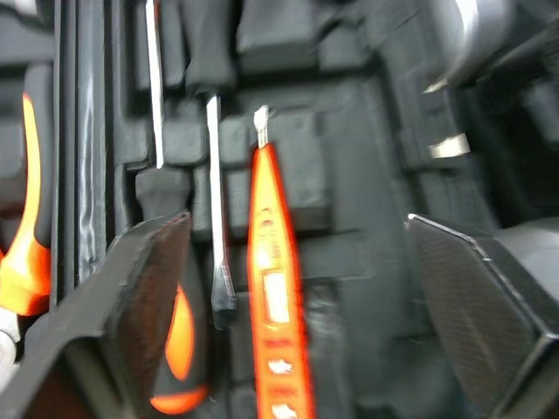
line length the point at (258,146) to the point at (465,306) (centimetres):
9.8
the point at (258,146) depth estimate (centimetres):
14.5
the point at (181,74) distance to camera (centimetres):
15.2
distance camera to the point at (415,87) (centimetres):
14.5
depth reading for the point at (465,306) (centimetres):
7.6
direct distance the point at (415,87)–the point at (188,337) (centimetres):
13.7
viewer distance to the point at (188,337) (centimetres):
12.8
